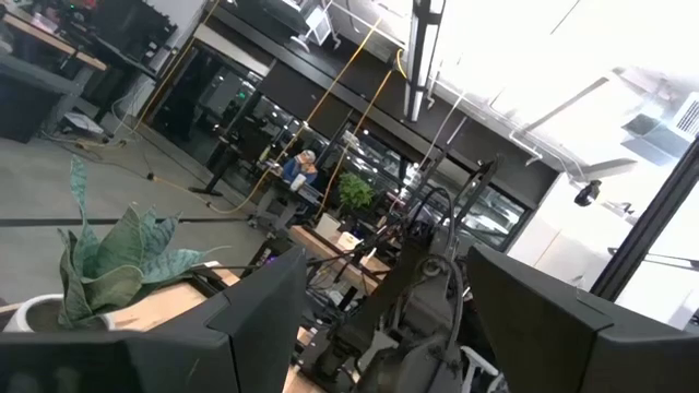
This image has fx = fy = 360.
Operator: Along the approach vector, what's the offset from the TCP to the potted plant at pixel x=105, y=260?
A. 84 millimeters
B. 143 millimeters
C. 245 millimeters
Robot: C
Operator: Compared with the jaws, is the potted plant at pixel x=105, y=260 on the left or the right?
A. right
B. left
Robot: B
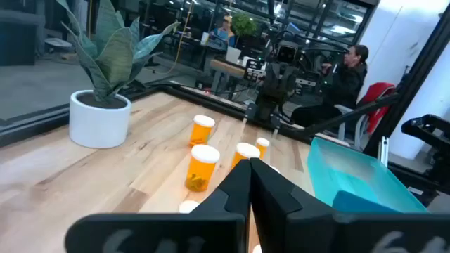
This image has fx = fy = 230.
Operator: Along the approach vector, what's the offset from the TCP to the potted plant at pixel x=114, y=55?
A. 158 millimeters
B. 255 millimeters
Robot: B
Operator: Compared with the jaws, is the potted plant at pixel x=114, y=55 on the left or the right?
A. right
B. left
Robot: B
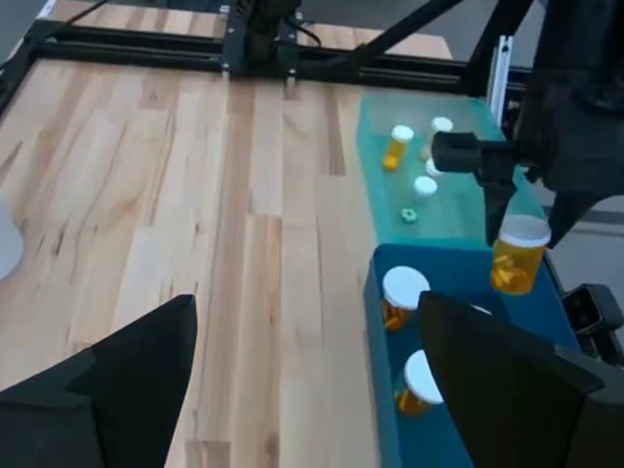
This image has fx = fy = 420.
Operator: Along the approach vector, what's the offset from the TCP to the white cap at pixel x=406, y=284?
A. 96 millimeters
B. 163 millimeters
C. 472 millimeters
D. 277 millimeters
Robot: D
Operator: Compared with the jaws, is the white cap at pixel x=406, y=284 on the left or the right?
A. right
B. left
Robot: A
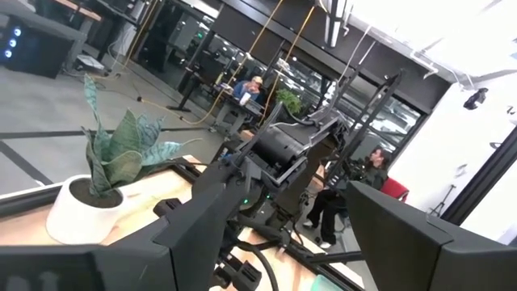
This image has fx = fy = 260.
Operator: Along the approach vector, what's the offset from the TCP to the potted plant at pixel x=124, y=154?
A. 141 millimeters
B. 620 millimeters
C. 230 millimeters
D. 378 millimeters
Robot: C
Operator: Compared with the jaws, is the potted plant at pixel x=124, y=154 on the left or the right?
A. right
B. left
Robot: B
